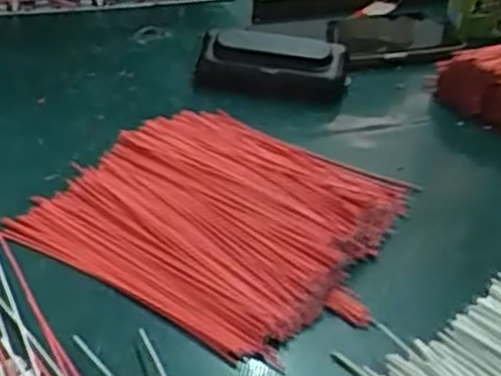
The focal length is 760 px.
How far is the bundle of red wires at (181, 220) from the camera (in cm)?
41.2
